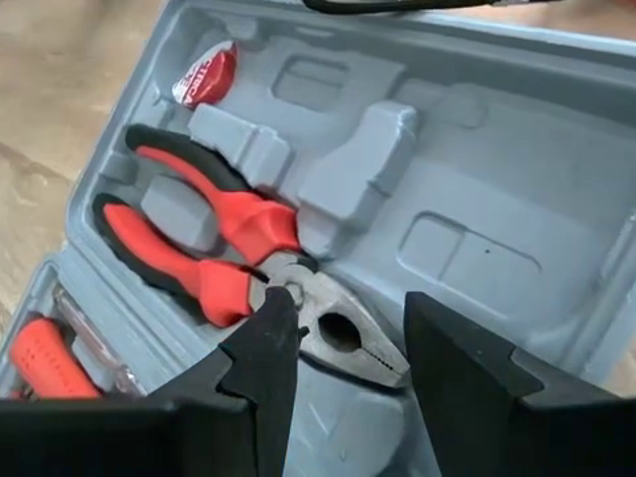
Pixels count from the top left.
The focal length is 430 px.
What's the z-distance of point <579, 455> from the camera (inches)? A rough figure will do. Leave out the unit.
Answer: 2
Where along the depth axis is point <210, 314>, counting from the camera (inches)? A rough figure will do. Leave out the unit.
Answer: 5
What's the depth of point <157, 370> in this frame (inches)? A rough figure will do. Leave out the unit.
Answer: 6
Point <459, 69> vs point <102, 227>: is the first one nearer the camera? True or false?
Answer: true
